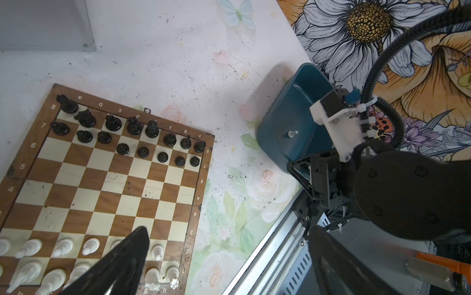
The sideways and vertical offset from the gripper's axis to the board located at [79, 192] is 19.5 centimeters left and 6.4 centimeters down.
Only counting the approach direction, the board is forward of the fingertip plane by 10.6 centimeters.
